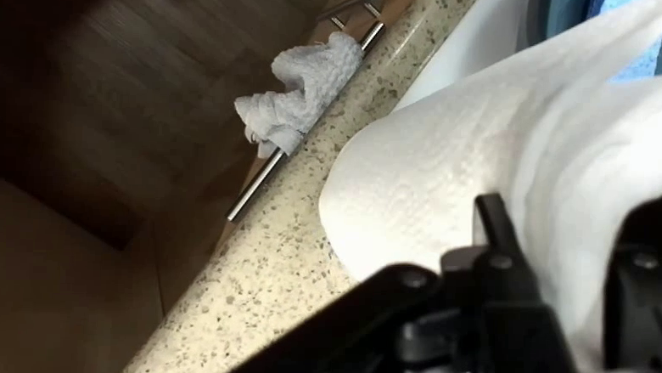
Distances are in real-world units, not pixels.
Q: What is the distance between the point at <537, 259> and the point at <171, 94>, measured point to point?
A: It comes to 1133 millimeters.
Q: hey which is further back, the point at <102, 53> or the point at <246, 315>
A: The point at <102, 53> is more distant.
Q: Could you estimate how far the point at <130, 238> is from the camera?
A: Its depth is about 1207 millimeters.
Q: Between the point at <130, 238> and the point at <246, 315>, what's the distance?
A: Close to 836 millimeters.
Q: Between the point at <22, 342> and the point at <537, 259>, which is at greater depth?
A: Farther: the point at <22, 342>
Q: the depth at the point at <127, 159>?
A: It's about 1194 millimeters away.
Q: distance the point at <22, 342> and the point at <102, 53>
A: approx 717 millimeters
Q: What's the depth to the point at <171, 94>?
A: Its depth is about 1203 millimeters.
